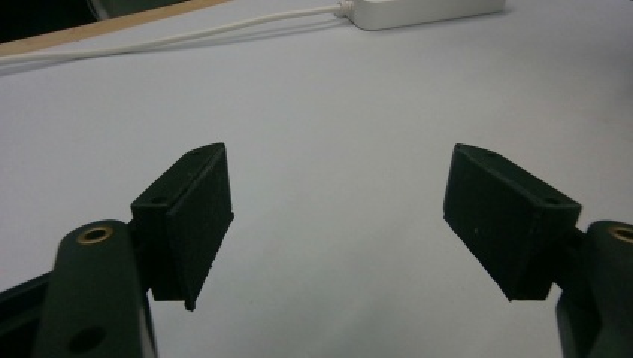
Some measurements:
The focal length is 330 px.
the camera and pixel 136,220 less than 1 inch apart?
No.
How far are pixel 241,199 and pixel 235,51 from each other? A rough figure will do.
~8 inches.
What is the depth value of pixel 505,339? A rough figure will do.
~6 inches.
